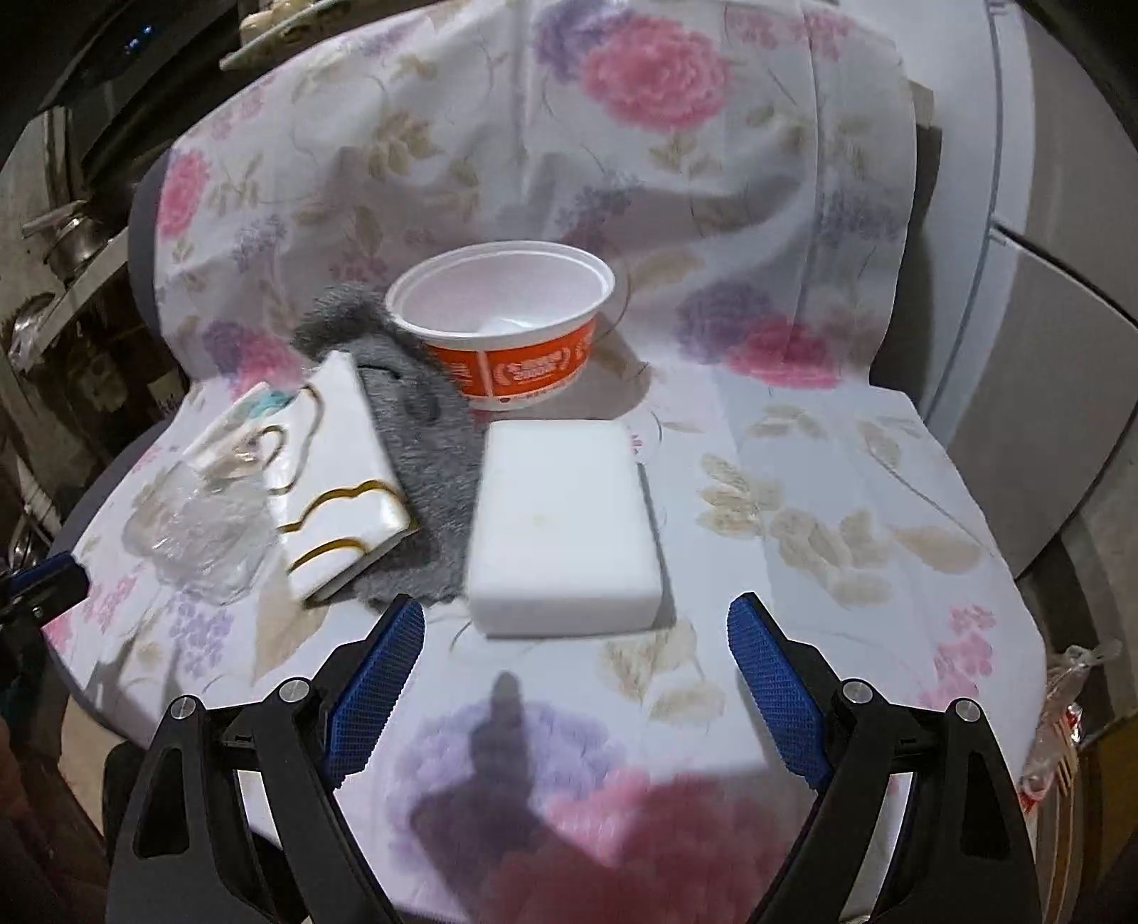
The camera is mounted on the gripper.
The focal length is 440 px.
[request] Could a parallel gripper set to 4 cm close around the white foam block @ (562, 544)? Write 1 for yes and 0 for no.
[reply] 0
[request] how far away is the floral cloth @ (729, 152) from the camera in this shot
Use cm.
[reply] 22.7 cm
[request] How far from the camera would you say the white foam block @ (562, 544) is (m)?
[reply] 0.158 m
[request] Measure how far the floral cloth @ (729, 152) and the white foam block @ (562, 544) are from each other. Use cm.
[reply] 28.6 cm
